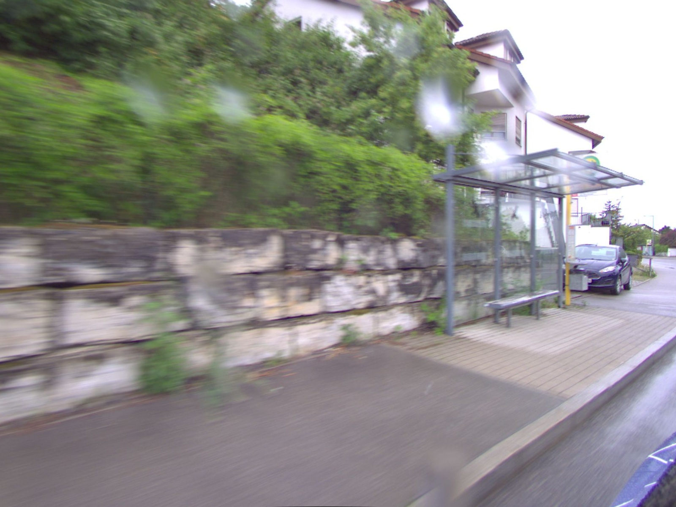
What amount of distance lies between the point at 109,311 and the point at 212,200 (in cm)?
189

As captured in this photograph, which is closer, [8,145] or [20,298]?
[20,298]

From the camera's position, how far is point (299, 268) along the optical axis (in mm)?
5016

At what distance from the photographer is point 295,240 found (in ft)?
16.5

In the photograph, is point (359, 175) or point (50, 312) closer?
point (50, 312)

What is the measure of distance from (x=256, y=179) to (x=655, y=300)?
36.5 feet

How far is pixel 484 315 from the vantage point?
756 centimetres

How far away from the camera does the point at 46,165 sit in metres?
3.57

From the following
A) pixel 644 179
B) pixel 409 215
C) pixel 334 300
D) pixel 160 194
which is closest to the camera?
pixel 160 194

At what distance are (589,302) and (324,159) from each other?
7657 millimetres

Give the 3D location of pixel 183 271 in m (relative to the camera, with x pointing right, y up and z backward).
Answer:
(-1.54, -0.17, -4.14)

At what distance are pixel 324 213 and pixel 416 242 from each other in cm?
166

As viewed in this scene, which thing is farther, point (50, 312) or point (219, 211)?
point (219, 211)

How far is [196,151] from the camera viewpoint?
443 cm

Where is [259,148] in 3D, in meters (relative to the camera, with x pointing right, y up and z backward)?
(-0.94, 1.21, -4.98)

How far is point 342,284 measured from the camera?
5.37m

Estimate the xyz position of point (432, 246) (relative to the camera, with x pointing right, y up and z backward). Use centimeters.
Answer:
(156, 12, -694)

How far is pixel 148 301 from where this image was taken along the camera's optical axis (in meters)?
3.65

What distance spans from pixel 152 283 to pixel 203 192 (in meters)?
1.22

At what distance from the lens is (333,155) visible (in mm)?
5922

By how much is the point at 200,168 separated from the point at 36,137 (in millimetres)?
1581

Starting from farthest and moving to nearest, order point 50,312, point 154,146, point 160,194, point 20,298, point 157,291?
point 160,194 > point 154,146 > point 157,291 > point 50,312 > point 20,298

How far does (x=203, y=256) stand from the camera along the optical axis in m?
4.27
